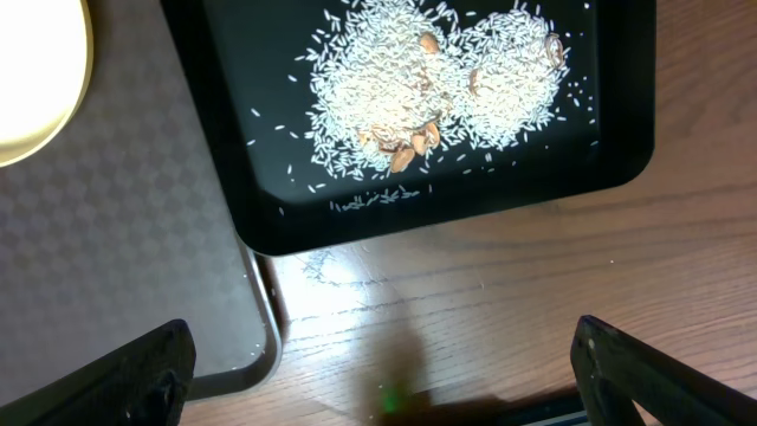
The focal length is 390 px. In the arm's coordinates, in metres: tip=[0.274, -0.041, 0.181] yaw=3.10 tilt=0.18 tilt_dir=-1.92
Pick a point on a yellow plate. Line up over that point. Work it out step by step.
Yellow plate: at (45, 25)
Spot straight below the gripper: (361, 192)
Offset right in the image ≈ -0.196 m
Offset up in the image ≈ 0.109 m
Image right, in the arm's axes = (cos(yaw), sin(yaw)) = (cos(3.10), sin(3.10)) = (-0.999, 0.042)
Image up, in the arm's axes = (-sin(yaw), cos(yaw)) = (-0.042, -0.999)
Move = offset right × image right + offset up × image up = -0.196 × (-0.999, 0.042) + 0.109 × (-0.042, -0.999) = (0.191, -0.117) m
Target = tip + move = (0.274, -0.041) + (0.191, -0.117) = (0.465, -0.158) m
Distance to move = √(0.191² + (-0.117)²) = 0.224 m
Already lined up (within 0.02 m)? 0.224 ≥ 0.02, so no
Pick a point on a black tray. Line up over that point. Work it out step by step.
Black tray: at (240, 37)
Spot straight below the gripper: (361, 192)
Offset right in the image ≈ -0.077 m
Offset up in the image ≈ 0.104 m
Image right, in the arm's axes = (cos(yaw), sin(yaw)) = (cos(3.10), sin(3.10)) = (-0.999, 0.042)
Image up, in the arm's axes = (-sin(yaw), cos(yaw)) = (-0.042, -0.999)
Move = offset right × image right + offset up × image up = -0.077 × (-0.999, 0.042) + 0.104 × (-0.042, -0.999) = (0.073, -0.107) m
Target = tip + move = (0.274, -0.041) + (0.073, -0.107) = (0.347, -0.148) m
Distance to move = √(0.073² + (-0.107)²) = 0.130 m
Already lined up (within 0.02 m)? 0.130 ≥ 0.02, so no
